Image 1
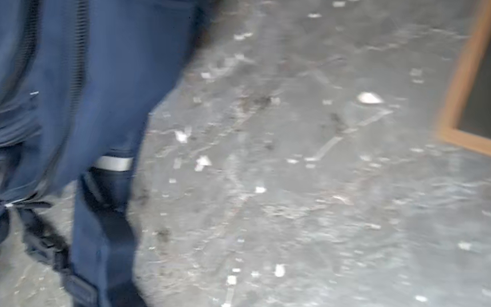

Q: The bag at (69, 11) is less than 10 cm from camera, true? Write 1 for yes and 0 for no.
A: 0
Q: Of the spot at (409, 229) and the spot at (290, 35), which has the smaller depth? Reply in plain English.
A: It's the spot at (409, 229).
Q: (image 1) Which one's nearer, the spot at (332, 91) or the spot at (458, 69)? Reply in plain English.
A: The spot at (458, 69) is closer to the camera.
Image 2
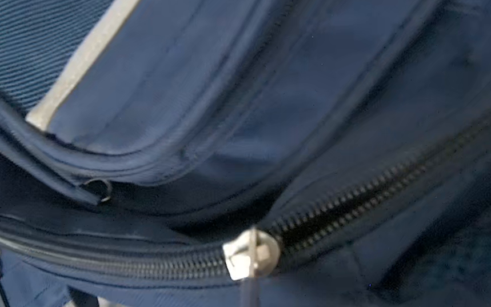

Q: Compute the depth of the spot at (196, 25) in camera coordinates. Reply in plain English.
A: 12.1 cm.
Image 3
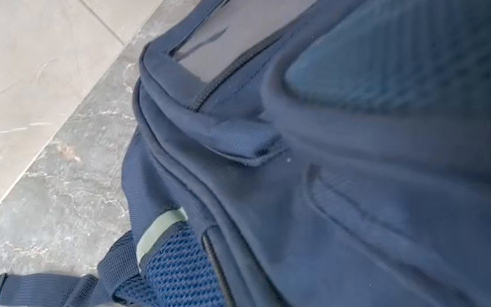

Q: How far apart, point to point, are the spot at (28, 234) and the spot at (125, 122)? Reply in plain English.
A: Roughly 13.1 cm.
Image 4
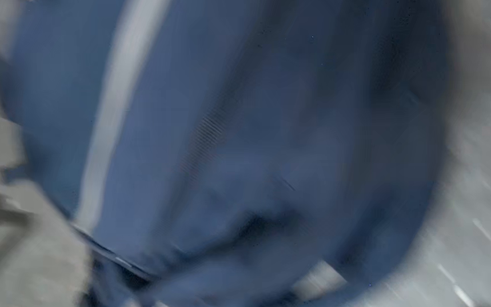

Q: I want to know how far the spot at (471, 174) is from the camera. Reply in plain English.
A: I'd say 21.2 cm.
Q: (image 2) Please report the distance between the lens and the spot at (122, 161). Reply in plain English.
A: That's 12.8 cm.
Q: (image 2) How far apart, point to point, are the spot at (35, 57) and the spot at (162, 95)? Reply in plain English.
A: It comes to 5.8 cm.
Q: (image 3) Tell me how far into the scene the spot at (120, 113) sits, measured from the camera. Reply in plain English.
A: I'd estimate 36.1 cm.
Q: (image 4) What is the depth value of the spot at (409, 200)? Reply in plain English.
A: Its depth is about 21.0 cm.
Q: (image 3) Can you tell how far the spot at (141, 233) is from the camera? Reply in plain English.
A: Its depth is about 19.4 cm.
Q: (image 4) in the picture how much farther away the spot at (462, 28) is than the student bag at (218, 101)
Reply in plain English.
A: Something like 3.1 cm.
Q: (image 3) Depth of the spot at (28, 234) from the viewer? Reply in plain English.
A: About 34.8 cm.
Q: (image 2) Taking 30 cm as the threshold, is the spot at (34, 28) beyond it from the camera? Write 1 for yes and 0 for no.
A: 0
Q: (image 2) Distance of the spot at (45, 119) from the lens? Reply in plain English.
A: Approximately 13.9 cm.
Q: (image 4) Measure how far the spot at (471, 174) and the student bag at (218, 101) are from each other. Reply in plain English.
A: approx 14.4 cm
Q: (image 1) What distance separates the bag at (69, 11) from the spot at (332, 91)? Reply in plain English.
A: Close to 13.7 cm.
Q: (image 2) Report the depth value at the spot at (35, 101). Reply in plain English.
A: I'd say 14.2 cm.
